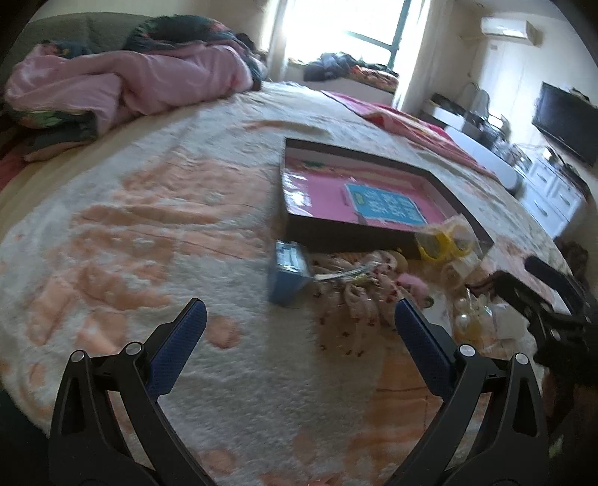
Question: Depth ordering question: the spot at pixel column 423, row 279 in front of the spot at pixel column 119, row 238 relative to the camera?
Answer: no

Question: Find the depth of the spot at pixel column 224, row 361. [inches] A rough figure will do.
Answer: 5 inches

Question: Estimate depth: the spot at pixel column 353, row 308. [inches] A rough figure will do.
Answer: 5 inches

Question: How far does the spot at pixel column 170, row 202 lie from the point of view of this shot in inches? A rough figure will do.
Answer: 9 inches

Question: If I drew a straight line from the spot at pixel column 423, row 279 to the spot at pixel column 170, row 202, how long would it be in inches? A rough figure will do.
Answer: 11 inches

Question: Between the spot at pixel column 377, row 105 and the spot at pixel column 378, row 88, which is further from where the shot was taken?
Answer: the spot at pixel column 378, row 88

